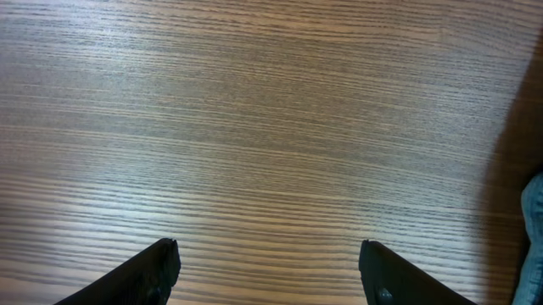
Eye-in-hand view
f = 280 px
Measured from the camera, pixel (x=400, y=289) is 7 centimetres away.
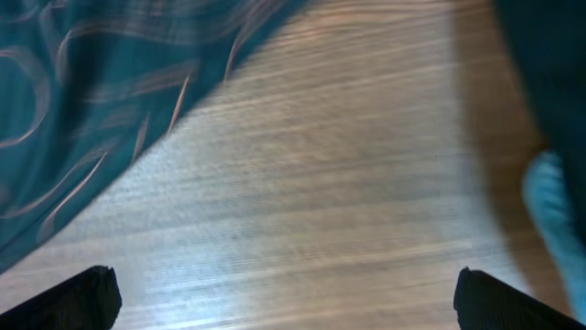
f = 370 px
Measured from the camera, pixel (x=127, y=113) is 20 centimetres away.
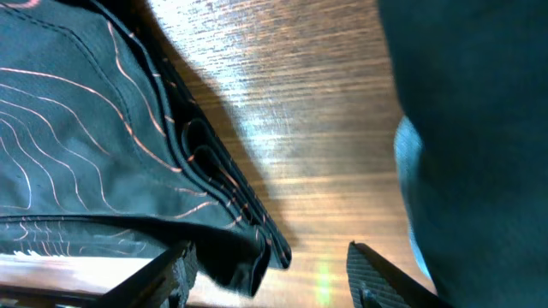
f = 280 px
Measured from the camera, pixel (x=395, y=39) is 7 centimetres away.
